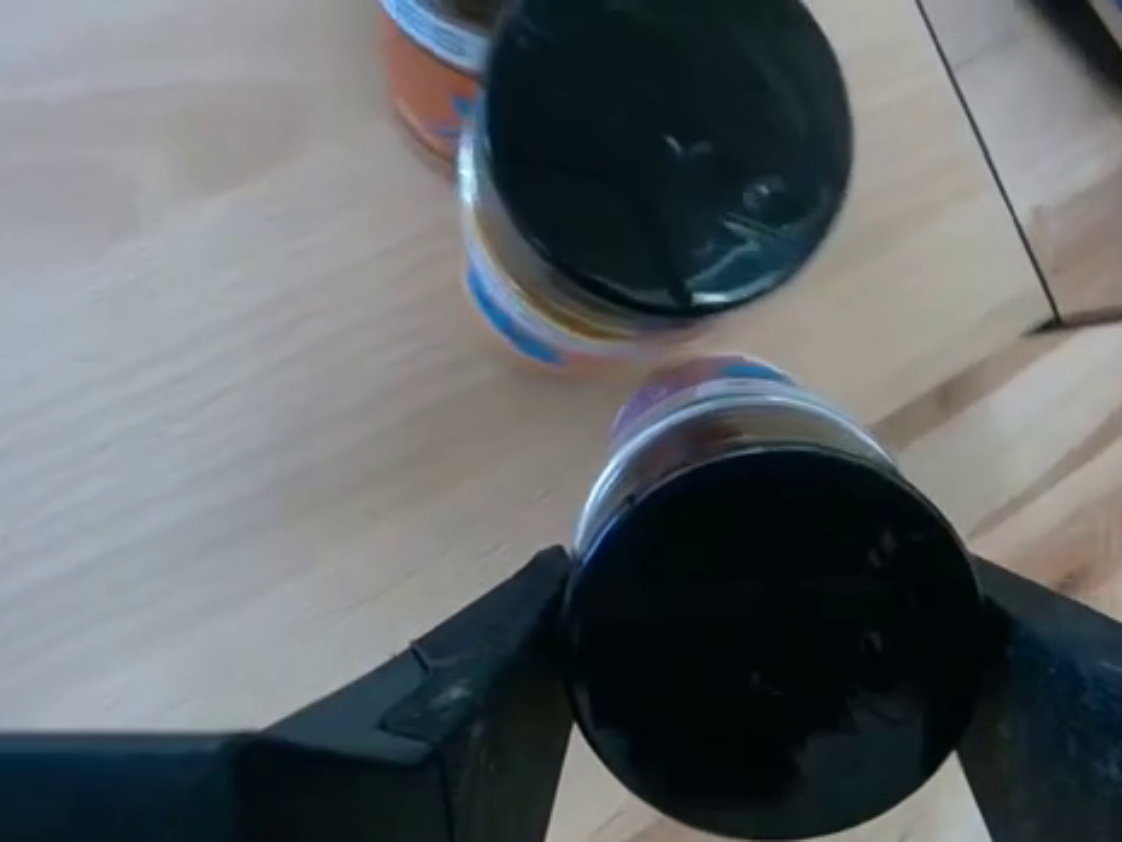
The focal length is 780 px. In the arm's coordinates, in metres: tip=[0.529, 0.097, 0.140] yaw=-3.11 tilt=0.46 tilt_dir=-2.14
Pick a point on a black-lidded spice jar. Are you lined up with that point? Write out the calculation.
Black-lidded spice jar: pixel (766, 630)
Where the gripper would land: (743, 576)
Offset right in the picture ≈ -0.007 m (measured parallel to the ground, though from here the point appears right of the landing spot)
Offset up in the picture ≈ -0.002 m
Picture right, in the arm's axes = (cos(yaw), sin(yaw)) = (cos(-3.11), sin(-3.11)) = (-1.000, -0.032)
Picture up, in the arm's axes = (-sin(yaw), cos(yaw)) = (0.032, -1.000)
Move = offset right * picture right + offset up * picture up = -0.007 * (-1.000, -0.032) + (-0.002) * (0.032, -1.000) = (0.007, 0.002) m
New position = tip + move = (0.529, 0.097) + (0.007, 0.002) = (0.536, 0.099) m
Distance to move = sqrt(0.007^2 + 0.002^2) = 0.007 m
Lined up (within 0.02 m)? 0.007 < 0.02, so yes
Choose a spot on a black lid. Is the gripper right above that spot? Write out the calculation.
Black lid: pixel (655, 158)
Where the gripper would land: (743, 576)
Offset right in the picture ≈ -0.017 m
Offset up in the picture ≈ 0.051 m
Picture right, in the arm's axes = (cos(yaw), sin(yaw)) = (cos(-3.11), sin(-3.11)) = (-1.000, -0.032)
Picture up, in the arm's axes = (-sin(yaw), cos(yaw)) = (0.032, -1.000)
Move = offset right * picture right + offset up * picture up = -0.017 * (-1.000, -0.032) + 0.051 * (0.032, -1.000) = (0.019, -0.050) m
New position = tip + move = (0.529, 0.097) + (0.019, -0.050) = (0.548, 0.047) m
Distance to move = sqrt(0.019^2 + (-0.050)^2) = 0.053 m
Lined up (within 0.02 m)? 0.053 >= 0.02, so no
